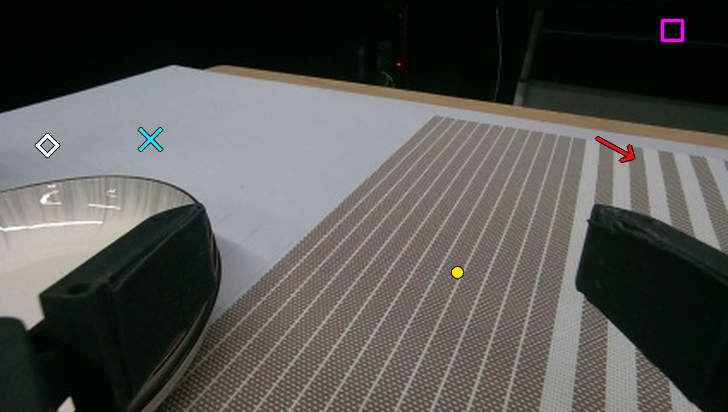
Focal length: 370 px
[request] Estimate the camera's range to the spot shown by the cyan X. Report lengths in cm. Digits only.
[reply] 38.3
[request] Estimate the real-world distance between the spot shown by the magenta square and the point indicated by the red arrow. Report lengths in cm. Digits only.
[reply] 129.1
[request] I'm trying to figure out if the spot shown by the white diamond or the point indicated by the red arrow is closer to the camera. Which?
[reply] point indicated by the red arrow
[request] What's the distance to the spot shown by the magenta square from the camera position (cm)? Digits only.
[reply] 120.6
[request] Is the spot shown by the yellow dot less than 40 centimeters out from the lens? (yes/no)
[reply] Yes.
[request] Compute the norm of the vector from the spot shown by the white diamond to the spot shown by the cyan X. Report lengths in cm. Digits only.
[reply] 10.2
